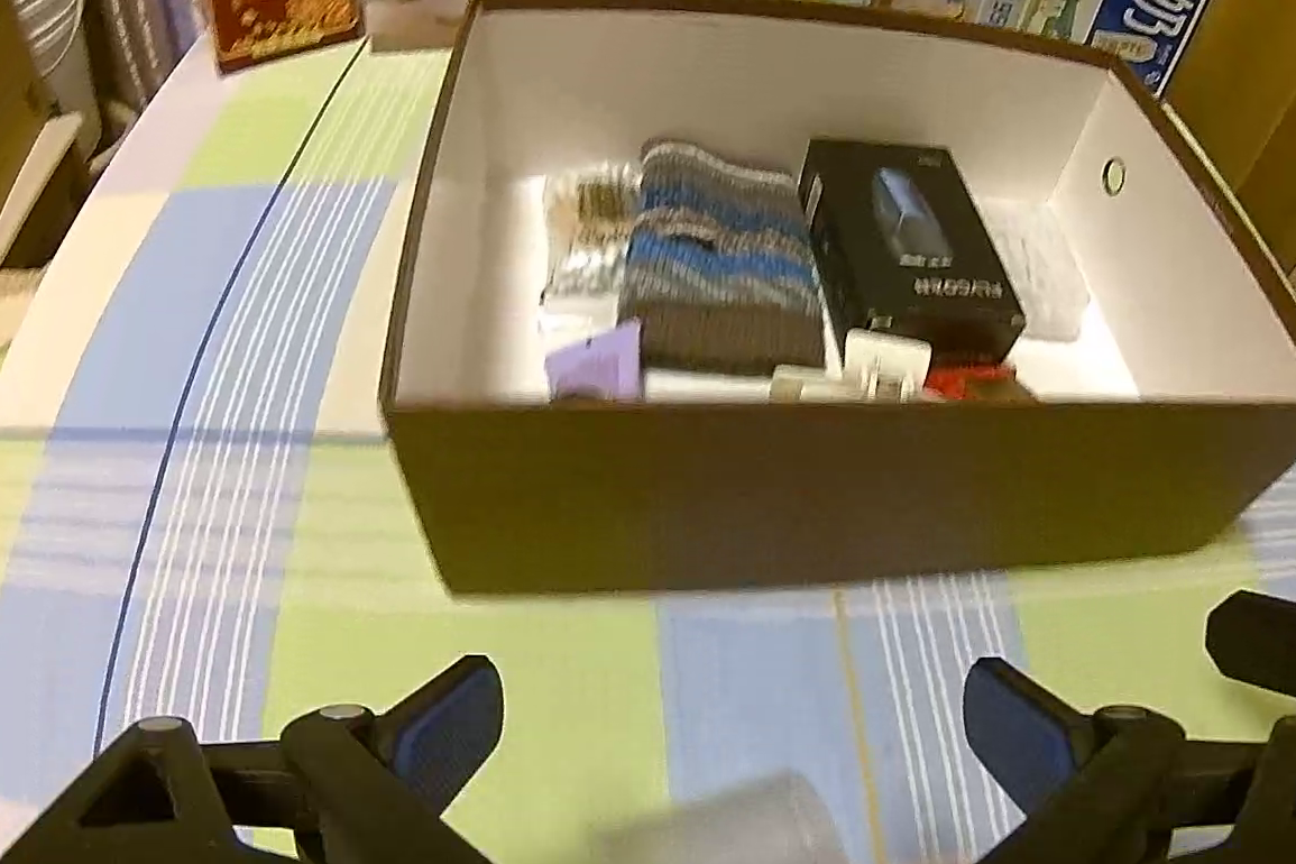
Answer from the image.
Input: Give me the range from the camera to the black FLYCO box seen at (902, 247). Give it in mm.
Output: 370 mm
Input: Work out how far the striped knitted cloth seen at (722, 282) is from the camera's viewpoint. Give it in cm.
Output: 36.4 cm
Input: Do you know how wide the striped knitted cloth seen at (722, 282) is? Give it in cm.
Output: 8.9 cm
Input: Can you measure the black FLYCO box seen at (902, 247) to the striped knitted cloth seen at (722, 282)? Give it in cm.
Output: 8.5 cm
